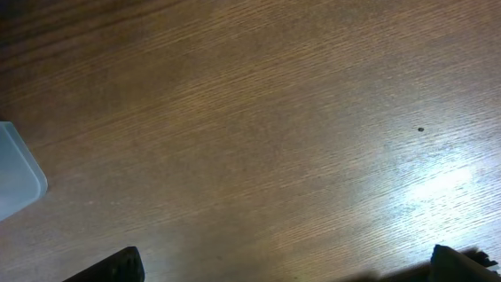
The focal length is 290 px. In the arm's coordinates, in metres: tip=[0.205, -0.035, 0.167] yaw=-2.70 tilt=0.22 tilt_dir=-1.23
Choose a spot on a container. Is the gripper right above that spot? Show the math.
Container: pixel (15, 180)
Going straight down, the gripper lands at: (277, 155)
Error right in the picture ≈ -0.245 m
Error up in the picture ≈ -0.024 m
Picture right, in the arm's axes = (cos(yaw), sin(yaw)) = (cos(-2.70), sin(-2.70)) = (-0.904, -0.427)
Picture up, in the arm's axes = (-sin(yaw), cos(yaw)) = (0.427, -0.904)
Move = error right × picture right + error up × picture up = -0.245 × (-0.904, -0.427) + (-0.024) × (0.427, -0.904) = (0.211, 0.126) m
Goal = tip + move = (0.205, -0.035) + (0.211, 0.126) = (0.416, 0.091) m
Length of the move = √(0.211² + 0.126²) = 0.246 m
Lined up (within 0.02 m)? 0.246 ≥ 0.02, so no
